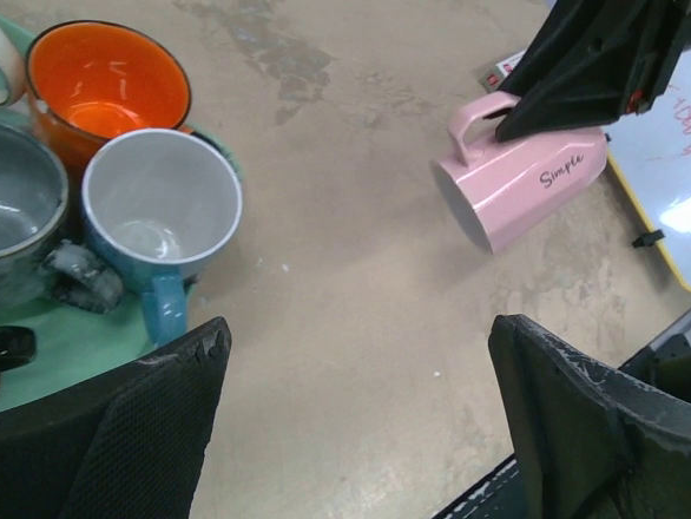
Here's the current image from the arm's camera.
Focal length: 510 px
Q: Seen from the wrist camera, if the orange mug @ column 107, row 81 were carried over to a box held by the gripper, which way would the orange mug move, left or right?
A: right
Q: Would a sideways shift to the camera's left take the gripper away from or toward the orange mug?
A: toward
